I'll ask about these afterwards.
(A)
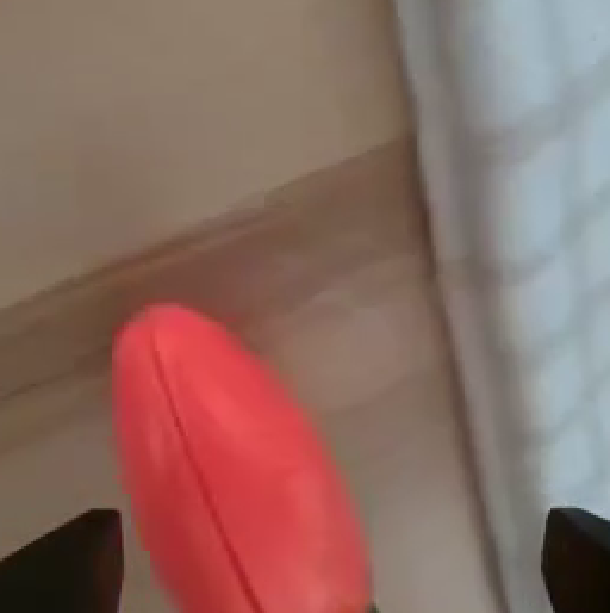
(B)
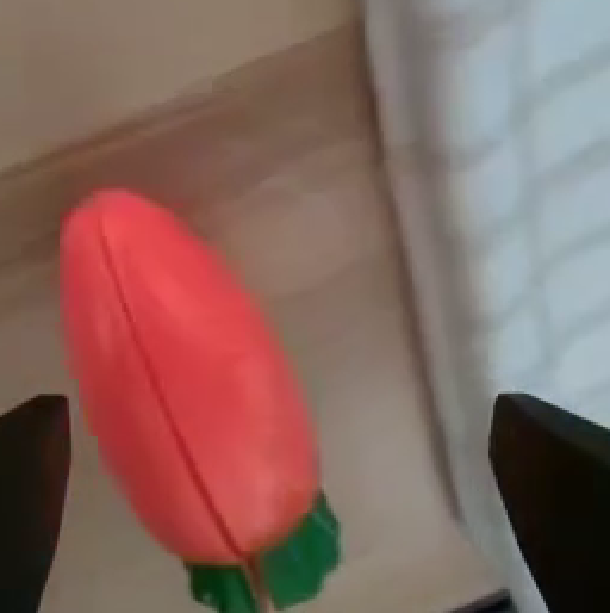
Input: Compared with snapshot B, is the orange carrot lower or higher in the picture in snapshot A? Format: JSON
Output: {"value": "lower"}
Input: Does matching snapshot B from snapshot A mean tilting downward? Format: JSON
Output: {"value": "yes"}
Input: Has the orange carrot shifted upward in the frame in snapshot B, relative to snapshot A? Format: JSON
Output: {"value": "yes"}
